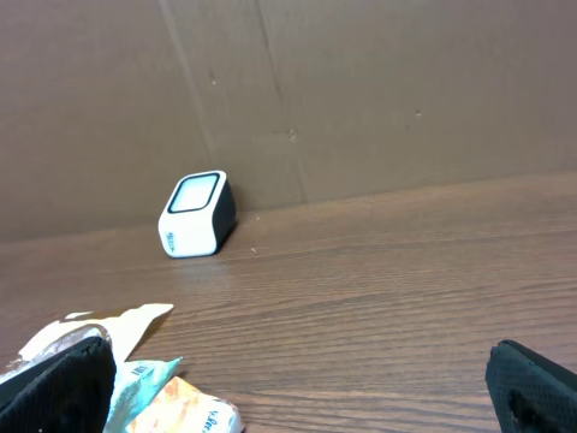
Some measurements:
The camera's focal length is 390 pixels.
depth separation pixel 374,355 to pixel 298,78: 9.8 inches.
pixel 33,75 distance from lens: 27.0 inches.
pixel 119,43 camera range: 24.4 inches.
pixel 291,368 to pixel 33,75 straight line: 26.7 inches.
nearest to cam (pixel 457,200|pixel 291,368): Pixel 291,368.
